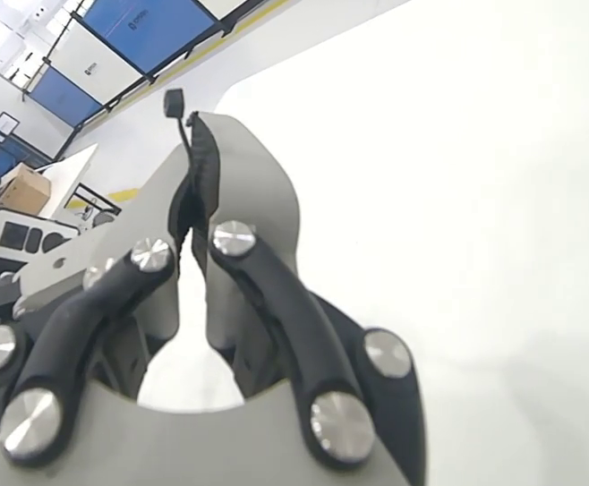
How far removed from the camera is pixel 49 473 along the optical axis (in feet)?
0.192

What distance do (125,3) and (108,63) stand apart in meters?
0.884

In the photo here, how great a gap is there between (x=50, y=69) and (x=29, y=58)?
31.77 inches

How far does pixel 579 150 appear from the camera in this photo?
263 millimetres

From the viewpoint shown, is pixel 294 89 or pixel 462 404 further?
pixel 294 89

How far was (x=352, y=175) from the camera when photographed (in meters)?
0.376

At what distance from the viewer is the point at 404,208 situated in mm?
326

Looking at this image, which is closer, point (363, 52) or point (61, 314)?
point (61, 314)

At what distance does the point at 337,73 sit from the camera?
0.460 metres

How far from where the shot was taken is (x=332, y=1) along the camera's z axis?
2.036 m

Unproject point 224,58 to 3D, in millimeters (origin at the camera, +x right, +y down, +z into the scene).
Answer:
(-514, -1371, 2721)

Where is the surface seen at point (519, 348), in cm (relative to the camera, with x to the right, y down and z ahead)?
(11.0, 4.7, 24.7)

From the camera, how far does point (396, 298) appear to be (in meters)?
0.301

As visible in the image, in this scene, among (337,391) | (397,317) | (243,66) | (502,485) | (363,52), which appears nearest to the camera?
(337,391)

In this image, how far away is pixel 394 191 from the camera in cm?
33.9

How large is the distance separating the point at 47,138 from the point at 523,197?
192.60 inches

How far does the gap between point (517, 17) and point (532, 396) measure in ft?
0.921

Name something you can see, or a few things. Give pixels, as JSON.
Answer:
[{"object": "zip tie", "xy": [178, 118]}]
